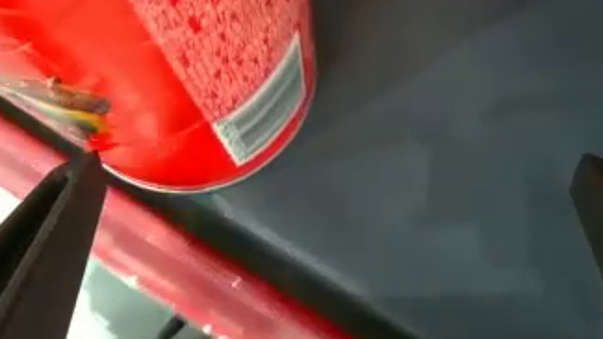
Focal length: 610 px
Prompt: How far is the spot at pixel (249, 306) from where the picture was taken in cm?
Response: 14.9

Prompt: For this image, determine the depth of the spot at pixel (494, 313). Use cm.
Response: 14.1

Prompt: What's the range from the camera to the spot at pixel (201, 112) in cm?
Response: 11.0

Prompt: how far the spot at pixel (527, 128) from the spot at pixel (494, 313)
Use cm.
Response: 4.7

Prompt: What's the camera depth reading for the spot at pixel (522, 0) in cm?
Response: 16.2

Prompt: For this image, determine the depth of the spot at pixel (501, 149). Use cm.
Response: 15.2

